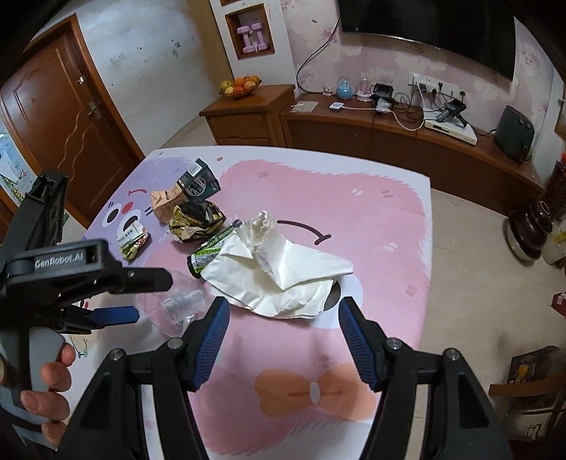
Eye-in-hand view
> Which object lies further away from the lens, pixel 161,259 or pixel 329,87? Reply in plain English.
Pixel 329,87 is further.
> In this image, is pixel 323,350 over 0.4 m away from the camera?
No.
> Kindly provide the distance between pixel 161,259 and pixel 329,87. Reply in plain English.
approx 1.402 m
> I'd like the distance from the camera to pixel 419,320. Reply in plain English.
It's 0.170 m away.
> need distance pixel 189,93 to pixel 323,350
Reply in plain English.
About 2.720 m apart.
